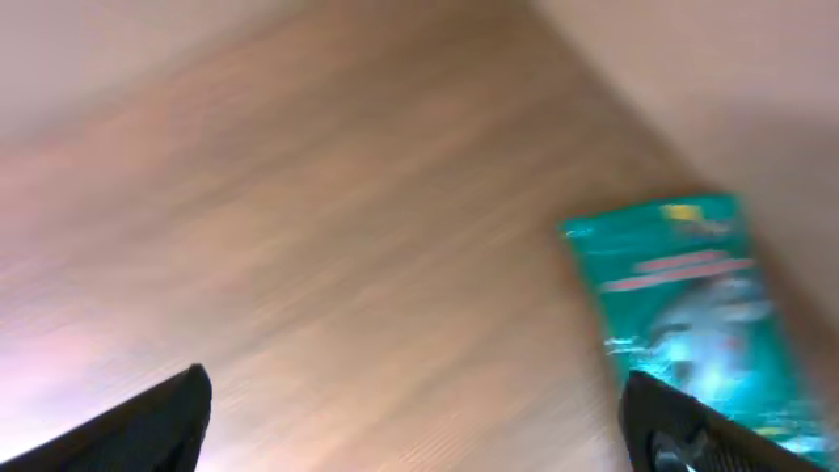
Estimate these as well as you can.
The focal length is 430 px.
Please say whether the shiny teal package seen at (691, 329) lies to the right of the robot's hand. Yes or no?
yes
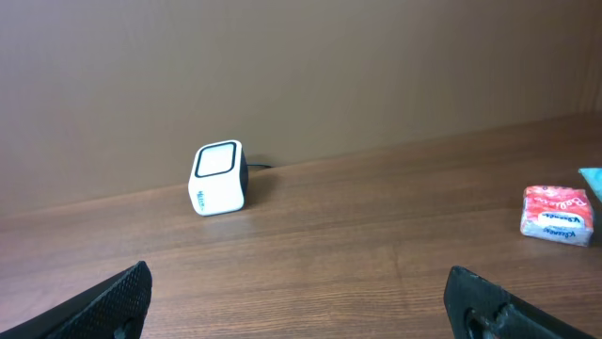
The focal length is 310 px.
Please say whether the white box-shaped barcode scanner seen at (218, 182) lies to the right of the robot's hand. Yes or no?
no
